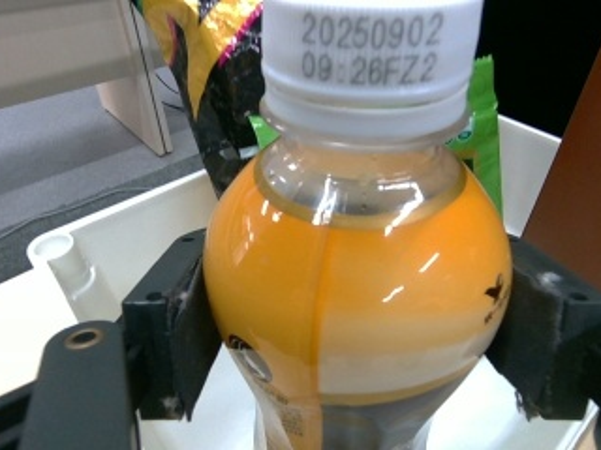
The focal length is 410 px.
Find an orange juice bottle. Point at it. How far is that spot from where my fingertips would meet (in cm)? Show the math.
Where the fingertips would meet: pixel (346, 252), depth ≈ 11.4 cm
Orange juice bottle: pixel (355, 282), depth ≈ 5.6 cm
Forward = object depth - fingertip depth = 5.6 - 11.4 = -5.8 cm
Right of the fingertips ≈ -0.4 cm
Down from the fingertips ≈ 0.0 cm
Straight-line distance = √(forward² + right² + down²) = √((-5.8)² + (-0.4)² + 0.0²) = 5.8 cm
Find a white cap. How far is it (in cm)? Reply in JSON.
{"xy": [370, 44], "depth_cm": 4.7}
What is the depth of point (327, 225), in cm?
5.7
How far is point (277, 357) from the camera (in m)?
0.062
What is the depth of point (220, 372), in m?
0.224
